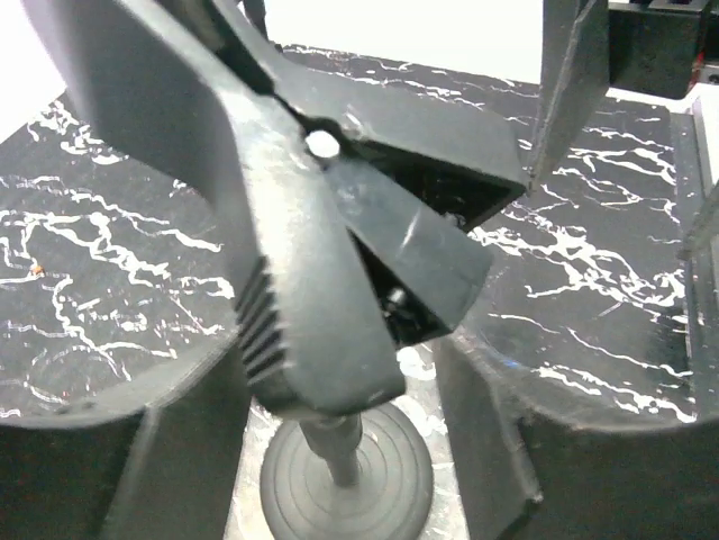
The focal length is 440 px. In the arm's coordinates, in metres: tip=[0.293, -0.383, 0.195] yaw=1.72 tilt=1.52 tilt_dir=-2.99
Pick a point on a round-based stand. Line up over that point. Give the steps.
Round-based stand: at (388, 503)
Going straight down, the gripper lands at: (354, 458)
Offset right in the picture ≈ 0.022 m
Offset up in the picture ≈ -0.024 m
Picture right, in the arm's axes = (cos(yaw), sin(yaw)) = (cos(1.72), sin(1.72)) = (-0.149, 0.989)
Picture up, in the arm's axes = (-sin(yaw), cos(yaw)) = (-0.989, -0.149)
Move = offset right × picture right + offset up × picture up = 0.022 × (-0.149, 0.989) + (-0.024) × (-0.989, -0.149) = (0.020, 0.025) m
Goal = tip + move = (0.293, -0.383) + (0.020, 0.025) = (0.313, -0.358) m
Length of the move = √(0.020² + 0.025²) = 0.032 m
Lined up before the move (within 0.02 m)? 0.032 ≥ 0.02, so no
